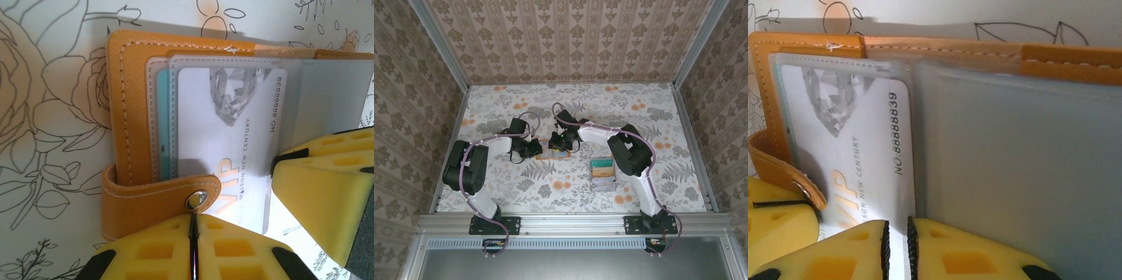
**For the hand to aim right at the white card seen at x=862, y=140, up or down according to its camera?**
up

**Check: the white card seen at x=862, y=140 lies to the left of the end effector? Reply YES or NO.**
YES.

